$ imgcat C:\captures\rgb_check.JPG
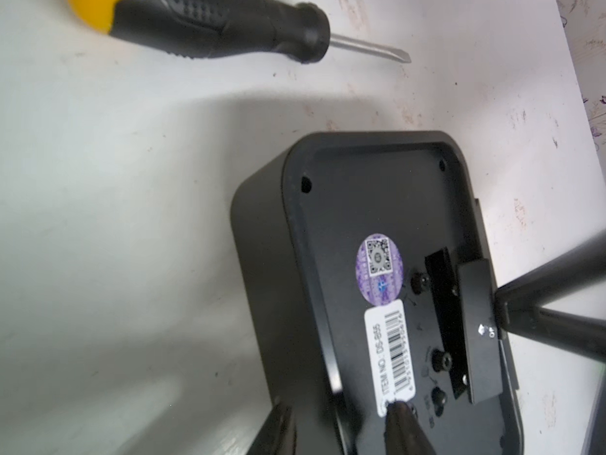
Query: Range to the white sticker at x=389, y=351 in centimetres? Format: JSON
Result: {"result_cm": 10.7}
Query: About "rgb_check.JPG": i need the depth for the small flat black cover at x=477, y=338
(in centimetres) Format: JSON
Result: {"result_cm": 12.5}
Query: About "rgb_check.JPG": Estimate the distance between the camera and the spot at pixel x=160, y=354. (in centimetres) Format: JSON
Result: {"result_cm": 10.6}
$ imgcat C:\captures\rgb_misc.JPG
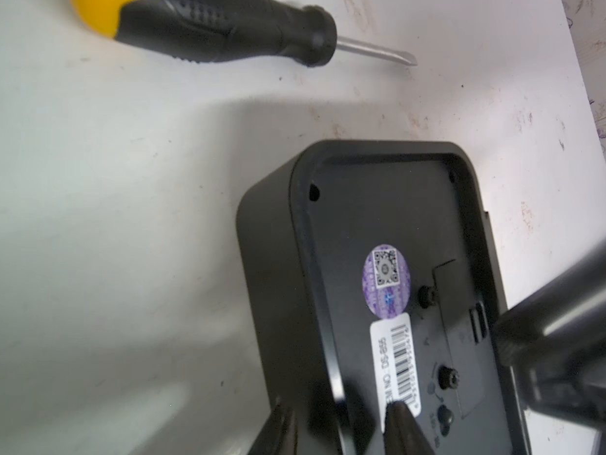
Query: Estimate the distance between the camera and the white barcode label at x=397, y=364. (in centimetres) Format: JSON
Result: {"result_cm": 10.2}
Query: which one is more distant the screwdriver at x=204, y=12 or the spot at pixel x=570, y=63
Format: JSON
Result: {"result": "spot at pixel x=570, y=63"}
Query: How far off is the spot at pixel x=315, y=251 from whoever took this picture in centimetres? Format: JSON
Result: {"result_cm": 8.7}
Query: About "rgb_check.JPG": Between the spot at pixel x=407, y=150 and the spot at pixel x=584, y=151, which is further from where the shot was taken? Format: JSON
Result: {"result": "spot at pixel x=584, y=151"}
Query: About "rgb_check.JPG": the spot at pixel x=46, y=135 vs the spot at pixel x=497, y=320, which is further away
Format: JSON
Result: {"result": "spot at pixel x=497, y=320"}
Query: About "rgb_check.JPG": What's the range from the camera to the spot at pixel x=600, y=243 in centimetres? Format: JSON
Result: {"result_cm": 10.5}
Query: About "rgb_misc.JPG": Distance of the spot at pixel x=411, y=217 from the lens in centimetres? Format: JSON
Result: {"result_cm": 11.6}
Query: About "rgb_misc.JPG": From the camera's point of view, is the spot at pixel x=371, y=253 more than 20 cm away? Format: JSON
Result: {"result": false}
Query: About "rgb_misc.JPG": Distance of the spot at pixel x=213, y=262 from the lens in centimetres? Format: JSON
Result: {"result_cm": 11.5}
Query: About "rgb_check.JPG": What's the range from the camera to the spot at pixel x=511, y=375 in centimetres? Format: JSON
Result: {"result_cm": 13.4}
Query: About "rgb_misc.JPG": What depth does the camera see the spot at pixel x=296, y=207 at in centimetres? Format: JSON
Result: {"result_cm": 8.7}
